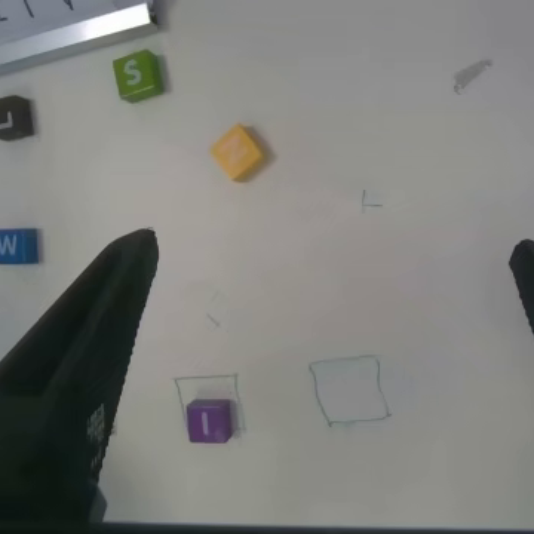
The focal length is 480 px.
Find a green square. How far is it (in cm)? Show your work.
Pixel: (137, 67)
Endpoints: (116, 81), (160, 71)
Apparent span = √((160 − 116)² + (81 − 71)²) = 45 px
True span ≈ 3.3 cm
Distance = focal length × true span / apparent span = 480 × 3.3 / 45 = 35.2 cm
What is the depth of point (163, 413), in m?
0.386
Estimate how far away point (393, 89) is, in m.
0.331
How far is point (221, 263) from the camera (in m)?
0.367
